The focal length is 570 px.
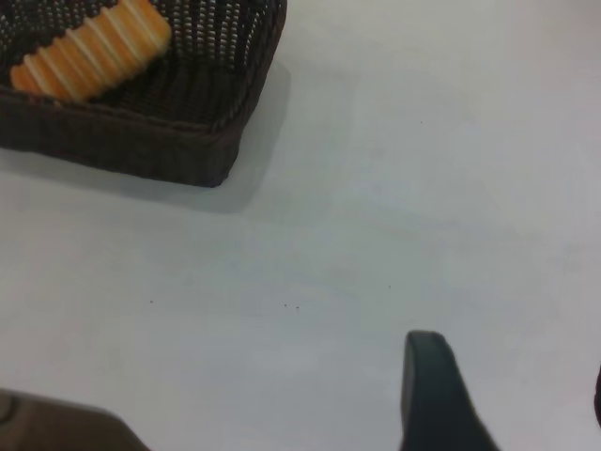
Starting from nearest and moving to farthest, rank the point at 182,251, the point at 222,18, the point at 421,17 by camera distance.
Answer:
the point at 182,251, the point at 222,18, the point at 421,17

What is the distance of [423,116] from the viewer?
1.881 feet

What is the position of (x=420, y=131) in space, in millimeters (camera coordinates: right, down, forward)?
(123, -98, 564)

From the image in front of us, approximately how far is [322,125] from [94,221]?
0.232 metres

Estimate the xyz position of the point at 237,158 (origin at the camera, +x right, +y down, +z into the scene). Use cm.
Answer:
(-5.5, -6.8, 53.9)

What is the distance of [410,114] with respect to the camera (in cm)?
57.5

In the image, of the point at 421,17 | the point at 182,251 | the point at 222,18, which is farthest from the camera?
the point at 421,17

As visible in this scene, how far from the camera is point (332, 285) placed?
0.476m

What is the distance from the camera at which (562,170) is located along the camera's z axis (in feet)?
1.786

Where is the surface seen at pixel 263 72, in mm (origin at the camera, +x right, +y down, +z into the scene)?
(-26, -126, 458)

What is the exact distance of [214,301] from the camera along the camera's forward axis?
1.526 ft

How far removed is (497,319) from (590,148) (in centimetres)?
21.6

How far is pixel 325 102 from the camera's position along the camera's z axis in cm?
57.9

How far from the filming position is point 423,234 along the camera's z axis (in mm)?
504

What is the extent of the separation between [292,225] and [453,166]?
0.546 feet

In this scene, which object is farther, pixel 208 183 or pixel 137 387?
pixel 208 183

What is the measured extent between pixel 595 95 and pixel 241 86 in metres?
0.388

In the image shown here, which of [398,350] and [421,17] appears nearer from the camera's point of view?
[398,350]

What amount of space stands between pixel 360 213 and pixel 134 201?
0.202m

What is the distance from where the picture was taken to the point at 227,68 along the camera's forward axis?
22.82 inches

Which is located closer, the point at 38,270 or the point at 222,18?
the point at 38,270

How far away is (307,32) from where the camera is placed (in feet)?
2.067

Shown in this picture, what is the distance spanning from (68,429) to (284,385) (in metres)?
0.157
